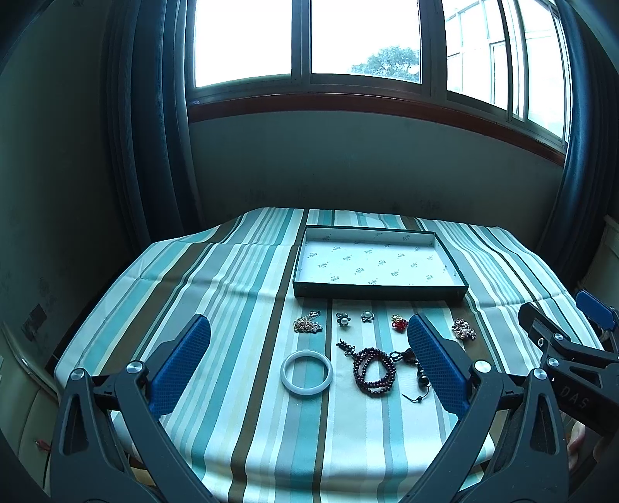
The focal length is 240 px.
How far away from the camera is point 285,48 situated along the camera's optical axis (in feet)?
2.397

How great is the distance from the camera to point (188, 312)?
37.2 cm

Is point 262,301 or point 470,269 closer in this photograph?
point 262,301

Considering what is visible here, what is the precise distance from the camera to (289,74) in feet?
2.547

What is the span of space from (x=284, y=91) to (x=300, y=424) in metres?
1.019

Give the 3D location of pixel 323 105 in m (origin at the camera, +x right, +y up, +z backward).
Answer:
(0.052, 0.540, -0.767)

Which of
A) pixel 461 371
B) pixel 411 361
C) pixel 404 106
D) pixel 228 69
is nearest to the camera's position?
pixel 461 371

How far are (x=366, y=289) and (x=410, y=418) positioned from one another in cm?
22.2

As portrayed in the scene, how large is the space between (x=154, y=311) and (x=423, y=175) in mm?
1011

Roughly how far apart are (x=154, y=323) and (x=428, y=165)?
103.2 centimetres

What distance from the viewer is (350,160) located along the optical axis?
34.59 inches

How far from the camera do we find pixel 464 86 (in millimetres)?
753

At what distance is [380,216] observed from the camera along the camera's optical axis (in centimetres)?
73.0

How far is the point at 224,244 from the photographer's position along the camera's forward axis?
559 millimetres

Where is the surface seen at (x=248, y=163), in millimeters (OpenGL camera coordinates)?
(-249, 364, -917)

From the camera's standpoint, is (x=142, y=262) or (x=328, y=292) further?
(x=142, y=262)

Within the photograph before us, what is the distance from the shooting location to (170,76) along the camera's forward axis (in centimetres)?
60.7

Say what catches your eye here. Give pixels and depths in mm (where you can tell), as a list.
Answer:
- white bangle (306,372)
- shallow dark tray (381,291): 388 mm
- striped tablecloth (217,310): 378 mm
